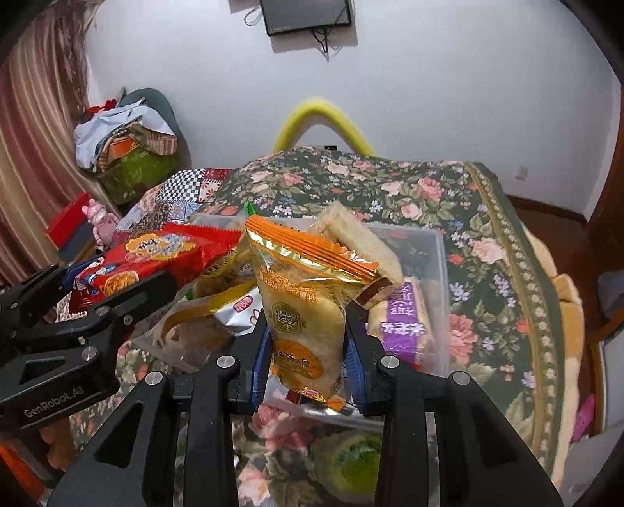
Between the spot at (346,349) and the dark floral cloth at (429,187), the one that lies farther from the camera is the dark floral cloth at (429,187).
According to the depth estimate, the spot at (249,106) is 113 centimeters from the camera.
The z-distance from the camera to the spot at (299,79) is 97 centimeters.
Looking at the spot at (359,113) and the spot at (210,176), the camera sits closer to the spot at (210,176).
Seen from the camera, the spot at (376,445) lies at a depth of 12 centimeters.
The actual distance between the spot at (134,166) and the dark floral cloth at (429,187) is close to 147 centimeters.
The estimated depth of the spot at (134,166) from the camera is 108 centimeters.
